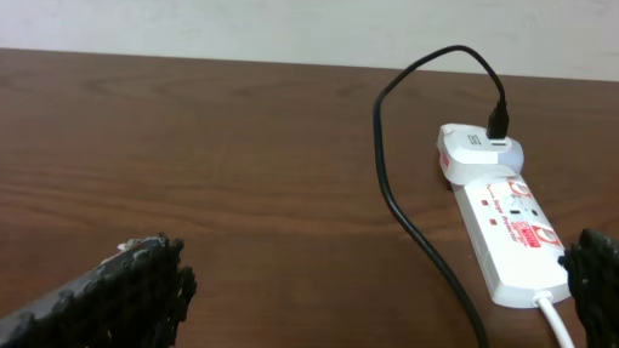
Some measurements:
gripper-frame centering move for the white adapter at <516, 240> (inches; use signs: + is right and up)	[+4.4, -5.1]
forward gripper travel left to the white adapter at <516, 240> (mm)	163
